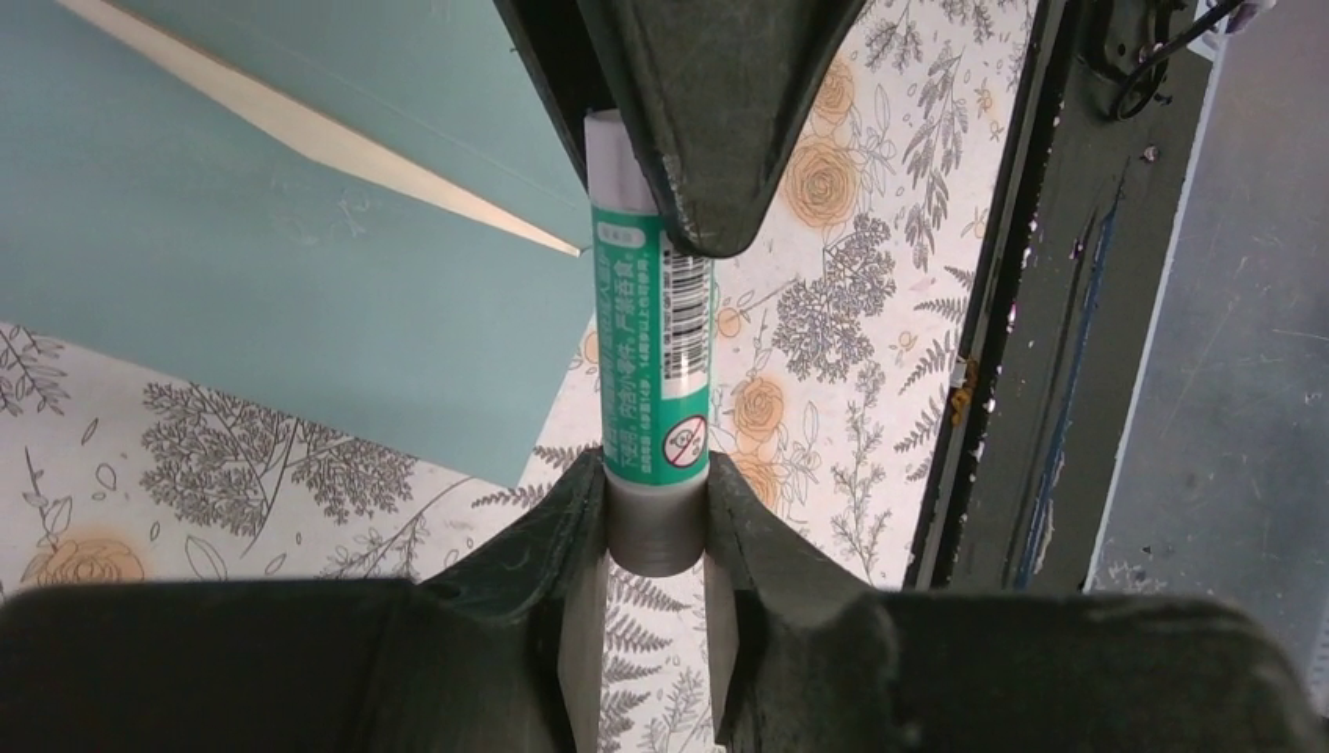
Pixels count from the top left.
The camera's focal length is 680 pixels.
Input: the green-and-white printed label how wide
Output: 18 mm
